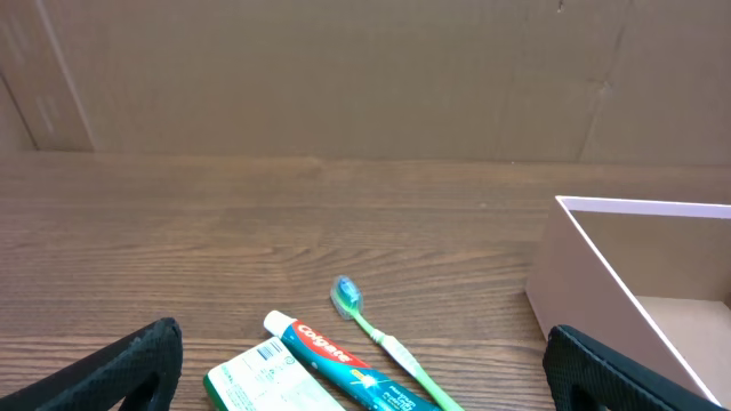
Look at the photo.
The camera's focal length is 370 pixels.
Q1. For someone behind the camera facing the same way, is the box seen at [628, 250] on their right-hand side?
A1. Yes.

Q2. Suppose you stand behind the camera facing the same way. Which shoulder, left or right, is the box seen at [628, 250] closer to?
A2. Right.

